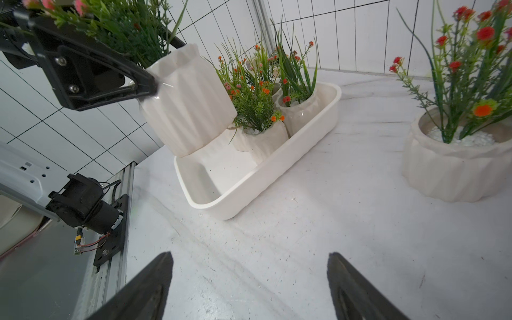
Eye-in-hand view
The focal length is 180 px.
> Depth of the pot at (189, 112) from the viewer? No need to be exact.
17 centimetres.
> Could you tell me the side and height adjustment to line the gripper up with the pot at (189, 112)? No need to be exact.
Left by 6 centimetres, up by 5 centimetres.
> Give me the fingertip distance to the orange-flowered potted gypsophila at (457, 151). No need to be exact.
23 centimetres.
